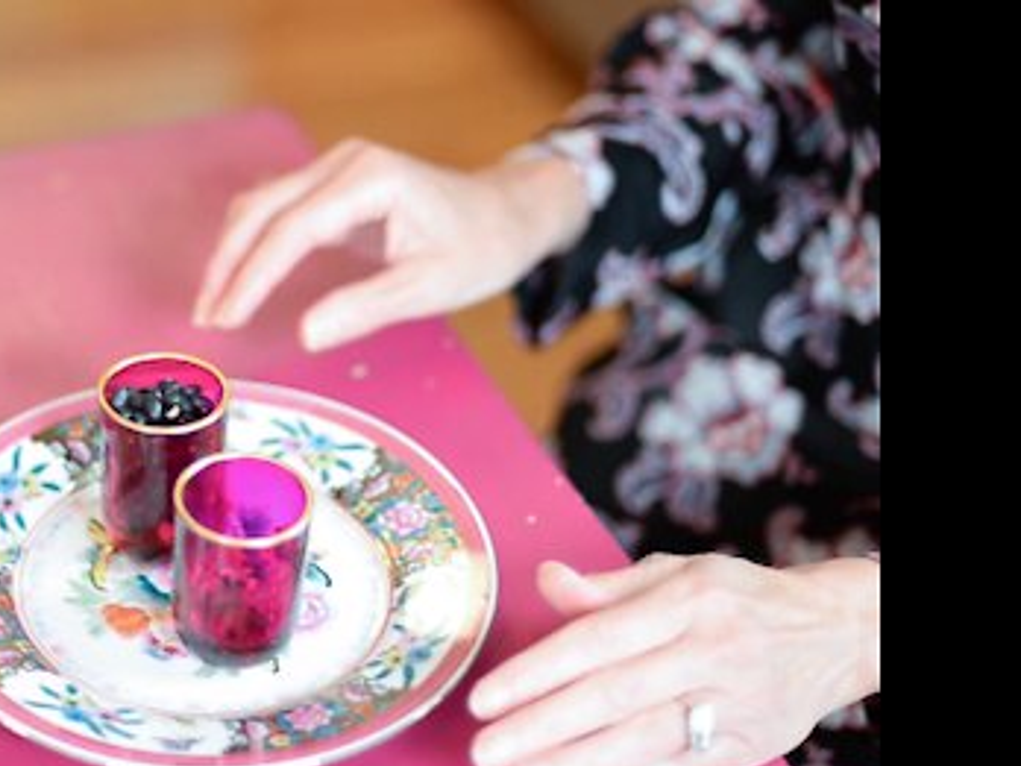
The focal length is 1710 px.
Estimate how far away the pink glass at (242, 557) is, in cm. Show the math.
Edge pixels: (242, 454), (242, 660)
Actual size ≈ 10.1 cm
Size in pixels = 660 - 454 = 206 px
Depth = focal length · actual size / size in pixels = 1710 · 10.1 / 206 = 83.8 cm
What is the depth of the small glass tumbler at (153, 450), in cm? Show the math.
Edge pixels: (160, 353), (160, 556)
Actual size ≈ 10.7 cm
Size in pixels = 556 - 353 = 203 px
Depth = focal length · actual size / size in pixels = 1710 · 10.7 / 203 = 90.1 cm
